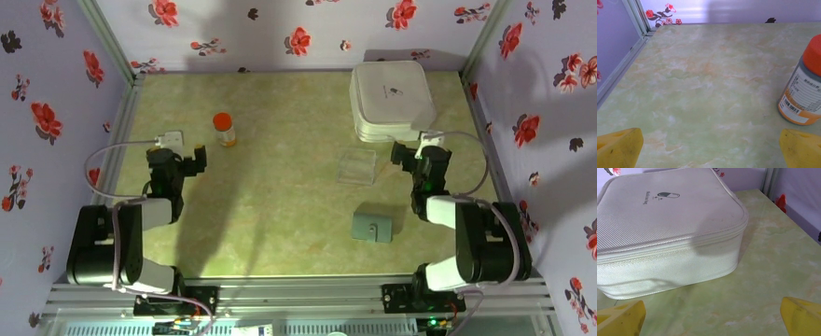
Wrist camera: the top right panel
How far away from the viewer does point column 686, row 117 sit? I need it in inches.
The range from the camera to point column 686, row 117 is 8.2in.

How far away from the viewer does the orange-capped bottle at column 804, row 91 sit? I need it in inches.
The range from the camera to the orange-capped bottle at column 804, row 91 is 5.7in.

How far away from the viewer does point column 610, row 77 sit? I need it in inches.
The range from the camera to point column 610, row 77 is 12.8in.

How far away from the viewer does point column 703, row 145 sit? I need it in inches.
The range from the camera to point column 703, row 145 is 7.0in.

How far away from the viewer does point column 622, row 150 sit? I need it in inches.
The range from the camera to point column 622, row 150 is 2.9in.

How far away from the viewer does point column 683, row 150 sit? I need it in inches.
The range from the camera to point column 683, row 150 is 6.9in.

